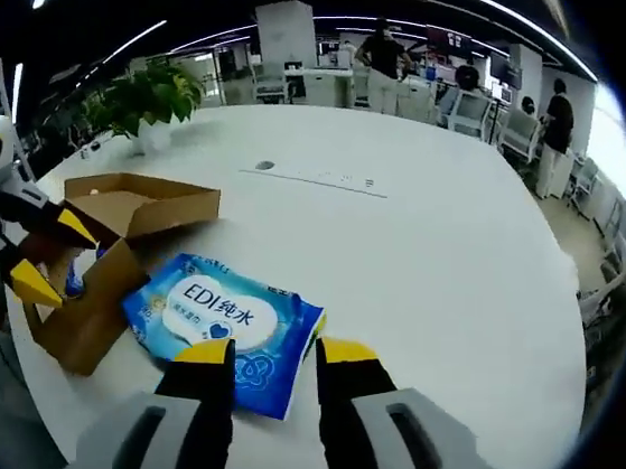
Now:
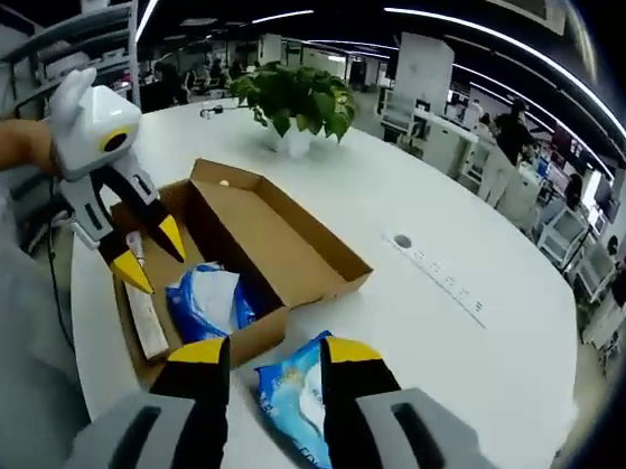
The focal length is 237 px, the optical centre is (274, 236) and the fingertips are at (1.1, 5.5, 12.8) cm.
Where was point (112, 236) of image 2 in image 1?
[7, 251]
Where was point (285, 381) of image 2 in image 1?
[154, 310]
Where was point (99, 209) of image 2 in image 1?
out of view
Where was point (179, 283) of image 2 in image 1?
[68, 273]
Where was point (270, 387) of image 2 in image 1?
[140, 320]
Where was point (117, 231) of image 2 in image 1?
[12, 247]
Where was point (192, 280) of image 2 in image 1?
[73, 265]
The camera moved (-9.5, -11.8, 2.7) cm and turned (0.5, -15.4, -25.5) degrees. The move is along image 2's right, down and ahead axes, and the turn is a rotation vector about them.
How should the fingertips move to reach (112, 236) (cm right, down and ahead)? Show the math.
Match in image 1: (7, 251)
Lens distortion: too large to triangulate
Depth by eye ≈ 17.3 cm
Right of the camera ≈ -14.2 cm
Down from the camera ≈ 0.0 cm
From the fingertips = (right, down, depth) - fingertips = (-14.2, 0.0, 17.3) - (1.1, 5.5, 12.8) = (-15.3, -5.5, 4.5) cm
Is that point where the fingertips would close? no
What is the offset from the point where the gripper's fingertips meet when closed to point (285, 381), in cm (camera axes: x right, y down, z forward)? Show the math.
Match in image 1: (154, 310)
Lens distortion: too large to triangulate
Depth by eye ≈ 20.4 cm
Right of the camera ≈ 1.1 cm
Down from the camera ≈ 14.5 cm
From the fingertips = (right, down, depth) - fingertips = (1.1, 14.5, 20.4) - (1.1, 5.5, 12.8) = (0.0, 9.0, 7.6) cm
Is that point where the fingertips would close? no
